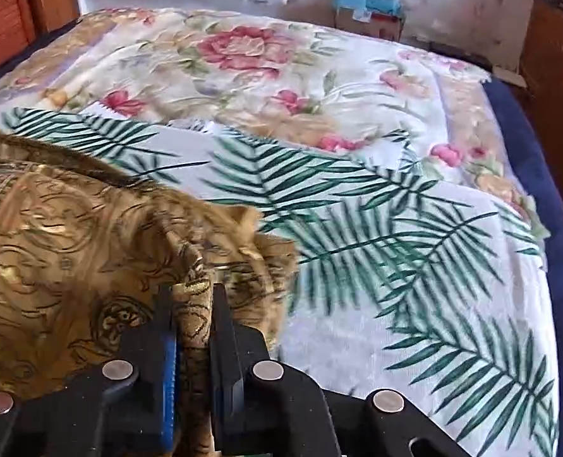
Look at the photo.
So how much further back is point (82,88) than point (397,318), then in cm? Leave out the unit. 57.3
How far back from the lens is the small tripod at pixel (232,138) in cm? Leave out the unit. not in this picture
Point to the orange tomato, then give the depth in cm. orange tomato not found
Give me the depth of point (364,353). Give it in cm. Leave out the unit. 17.7
